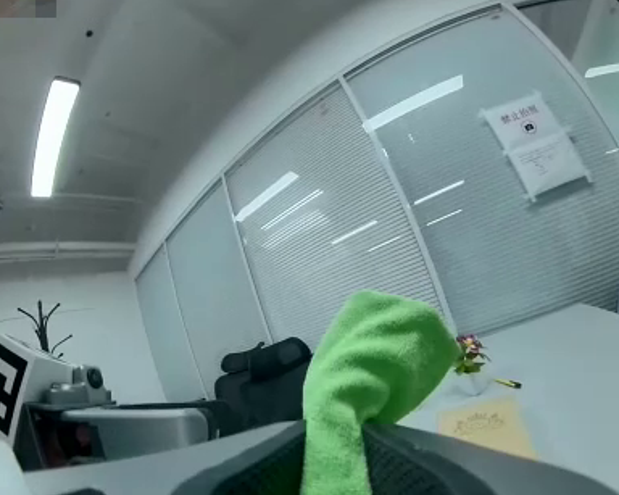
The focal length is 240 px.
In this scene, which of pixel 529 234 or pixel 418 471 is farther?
pixel 529 234

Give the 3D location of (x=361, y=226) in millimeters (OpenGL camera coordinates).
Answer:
(265, 112, -1245)

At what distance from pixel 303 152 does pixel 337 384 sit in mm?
1546

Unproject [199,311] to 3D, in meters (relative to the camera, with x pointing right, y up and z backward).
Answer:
(-0.976, -0.528, -2.005)

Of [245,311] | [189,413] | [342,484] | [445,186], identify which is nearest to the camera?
[342,484]

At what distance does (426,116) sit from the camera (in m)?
1.118

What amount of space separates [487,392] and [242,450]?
2.079ft

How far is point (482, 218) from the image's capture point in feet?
3.061

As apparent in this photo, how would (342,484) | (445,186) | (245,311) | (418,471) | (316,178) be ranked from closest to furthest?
(418,471) < (342,484) < (445,186) < (316,178) < (245,311)

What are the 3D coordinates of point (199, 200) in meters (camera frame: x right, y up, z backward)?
(-0.941, 0.420, -2.067)

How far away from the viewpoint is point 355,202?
4.192 feet

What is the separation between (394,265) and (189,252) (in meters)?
1.788

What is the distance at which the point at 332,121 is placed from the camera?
4.621 feet

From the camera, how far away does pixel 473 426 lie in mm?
273

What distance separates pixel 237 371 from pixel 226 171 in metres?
1.448

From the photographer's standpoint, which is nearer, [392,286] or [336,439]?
[336,439]

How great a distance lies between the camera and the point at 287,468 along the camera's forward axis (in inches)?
2.73

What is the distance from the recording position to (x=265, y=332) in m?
1.549

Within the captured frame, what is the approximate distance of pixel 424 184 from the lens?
3.601 feet

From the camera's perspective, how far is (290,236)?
58.85 inches

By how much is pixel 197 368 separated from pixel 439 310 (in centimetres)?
213.7

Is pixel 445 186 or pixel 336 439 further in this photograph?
pixel 445 186

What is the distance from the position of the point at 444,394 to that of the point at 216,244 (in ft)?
5.944
